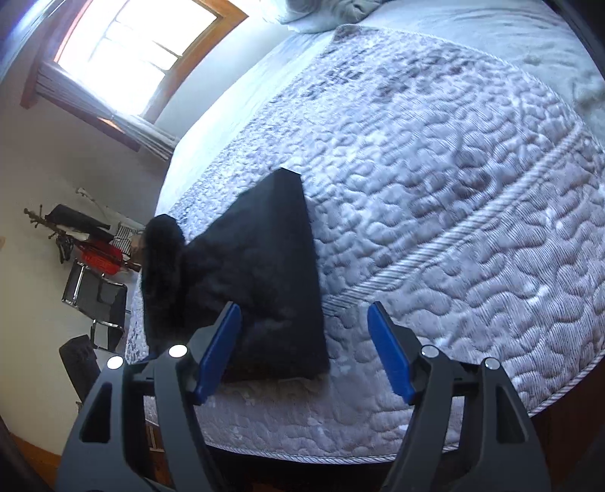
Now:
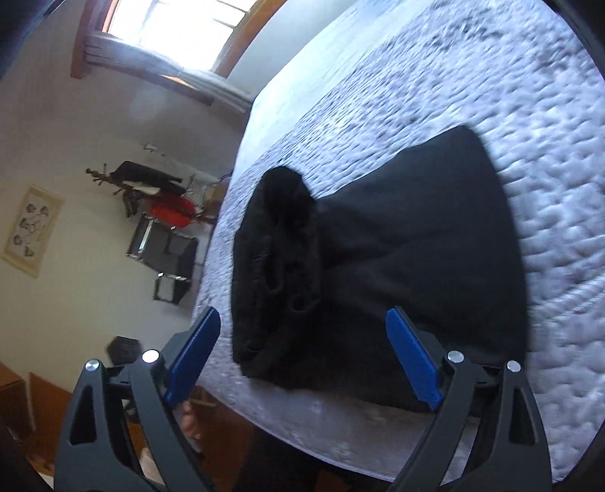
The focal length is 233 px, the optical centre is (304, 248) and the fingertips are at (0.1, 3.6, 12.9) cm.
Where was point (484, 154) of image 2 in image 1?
[300, 185]
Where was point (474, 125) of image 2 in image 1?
[307, 163]
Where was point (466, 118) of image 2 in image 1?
[302, 159]
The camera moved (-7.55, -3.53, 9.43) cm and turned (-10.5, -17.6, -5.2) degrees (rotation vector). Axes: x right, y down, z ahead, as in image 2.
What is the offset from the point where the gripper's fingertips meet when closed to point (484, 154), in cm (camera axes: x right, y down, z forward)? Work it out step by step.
Match in image 1: (300, 185)
Lens distortion: too large to triangulate
Estimated depth ~ 14.5 cm
Right of the camera ~ 15.8 cm
Down from the camera ~ -8.3 cm
From the fingertips = (right, down, depth) - fingertips = (15.8, -8.3, 14.5) - (0.1, 3.6, 12.9) = (15.7, -11.9, 1.6) cm
Between the fingers? no
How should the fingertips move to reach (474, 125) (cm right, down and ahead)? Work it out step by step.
Match in image 1: (307, 163)
Lens distortion: too large to triangulate
Estimated depth ~ 17.3 cm
Right of the camera ~ 18.3 cm
Down from the camera ~ -13.3 cm
From the fingertips = (right, down, depth) - fingertips = (18.3, -13.3, 17.3) - (0.1, 3.6, 12.9) = (18.2, -16.9, 4.4) cm
Between the fingers? no
